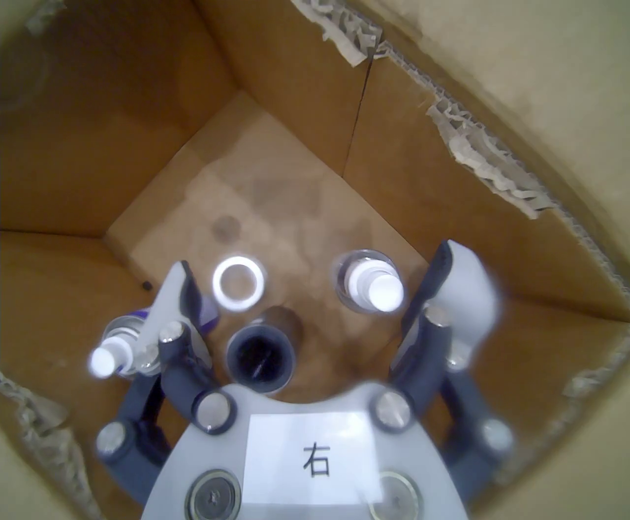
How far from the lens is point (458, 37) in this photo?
2.59 inches

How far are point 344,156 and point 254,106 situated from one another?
0.415ft

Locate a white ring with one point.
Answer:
(238, 282)

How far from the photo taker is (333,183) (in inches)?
9.11

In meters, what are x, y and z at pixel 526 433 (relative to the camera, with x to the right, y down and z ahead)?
(0.083, 0.068, 0.081)

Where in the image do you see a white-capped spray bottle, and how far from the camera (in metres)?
(371, 286), 0.093 metres

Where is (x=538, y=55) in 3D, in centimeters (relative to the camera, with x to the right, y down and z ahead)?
(6.7, -5.8, 6.0)

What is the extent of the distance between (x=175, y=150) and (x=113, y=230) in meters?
0.109

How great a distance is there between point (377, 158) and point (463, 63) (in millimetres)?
75

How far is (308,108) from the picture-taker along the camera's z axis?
0.156 m

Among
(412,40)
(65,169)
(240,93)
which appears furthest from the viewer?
(240,93)

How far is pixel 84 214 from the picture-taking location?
218mm

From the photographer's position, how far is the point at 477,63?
0.066m

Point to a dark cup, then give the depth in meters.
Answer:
(261,357), 0.169 meters

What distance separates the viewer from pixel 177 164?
244 mm

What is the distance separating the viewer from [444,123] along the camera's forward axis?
0.083 metres

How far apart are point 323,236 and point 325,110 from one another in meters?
0.115

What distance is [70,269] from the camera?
0.192 metres

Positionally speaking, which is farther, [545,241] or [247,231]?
[247,231]

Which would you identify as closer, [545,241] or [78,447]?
[545,241]
